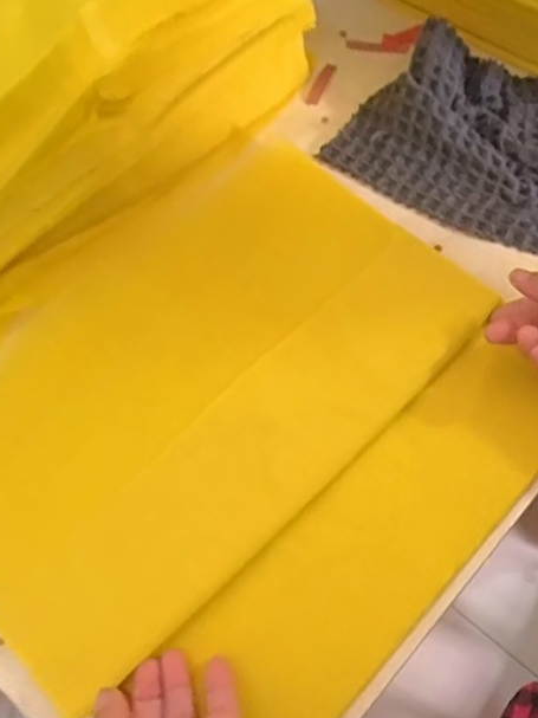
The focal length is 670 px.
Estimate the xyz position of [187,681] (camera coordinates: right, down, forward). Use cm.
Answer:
(-4.2, 17.9, 37.0)

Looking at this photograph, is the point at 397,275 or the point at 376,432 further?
the point at 397,275

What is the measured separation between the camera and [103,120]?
0.486 m

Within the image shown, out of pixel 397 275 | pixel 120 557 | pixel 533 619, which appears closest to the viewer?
pixel 120 557

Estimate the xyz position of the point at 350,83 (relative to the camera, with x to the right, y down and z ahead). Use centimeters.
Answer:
(7.4, -22.6, 58.1)

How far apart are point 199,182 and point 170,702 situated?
36.0 centimetres

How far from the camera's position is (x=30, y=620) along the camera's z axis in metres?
0.407

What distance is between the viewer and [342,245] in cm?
48.9

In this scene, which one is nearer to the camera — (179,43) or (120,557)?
(120,557)

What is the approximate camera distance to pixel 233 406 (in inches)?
17.99

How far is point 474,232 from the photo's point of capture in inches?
19.03

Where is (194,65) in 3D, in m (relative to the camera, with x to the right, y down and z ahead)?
(-0.044, -0.199, 0.508)

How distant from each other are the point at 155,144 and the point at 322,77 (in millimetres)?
157

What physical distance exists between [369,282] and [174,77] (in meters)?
0.192

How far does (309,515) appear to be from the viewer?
1.350 feet

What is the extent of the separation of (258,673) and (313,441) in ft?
0.464

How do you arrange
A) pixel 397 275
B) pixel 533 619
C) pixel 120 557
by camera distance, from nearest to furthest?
pixel 120 557
pixel 397 275
pixel 533 619

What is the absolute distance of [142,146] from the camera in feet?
1.740

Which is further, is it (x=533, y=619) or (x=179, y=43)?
(x=533, y=619)

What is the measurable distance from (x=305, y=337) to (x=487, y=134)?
217 mm

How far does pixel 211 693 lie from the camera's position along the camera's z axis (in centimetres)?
36.0

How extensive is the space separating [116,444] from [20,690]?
0.151 meters

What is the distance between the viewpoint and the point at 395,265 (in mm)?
473
